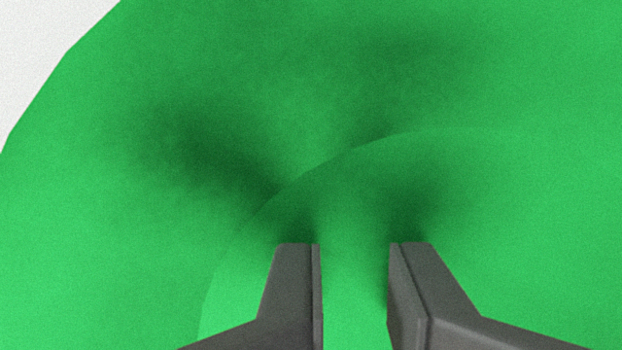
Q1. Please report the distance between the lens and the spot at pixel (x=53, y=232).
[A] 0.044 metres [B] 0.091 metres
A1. [B]

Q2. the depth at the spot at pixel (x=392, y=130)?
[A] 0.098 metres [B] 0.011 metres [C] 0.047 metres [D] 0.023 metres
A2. [A]

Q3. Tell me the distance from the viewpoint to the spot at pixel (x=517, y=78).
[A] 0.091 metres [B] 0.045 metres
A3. [A]

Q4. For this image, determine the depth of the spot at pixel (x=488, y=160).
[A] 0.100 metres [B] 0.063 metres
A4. [A]

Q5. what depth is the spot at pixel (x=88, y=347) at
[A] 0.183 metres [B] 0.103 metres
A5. [B]

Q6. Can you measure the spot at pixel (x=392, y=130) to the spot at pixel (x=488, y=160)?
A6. 0.023 metres.

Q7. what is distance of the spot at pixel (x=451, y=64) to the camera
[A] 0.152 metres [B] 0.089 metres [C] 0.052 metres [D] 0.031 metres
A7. [B]

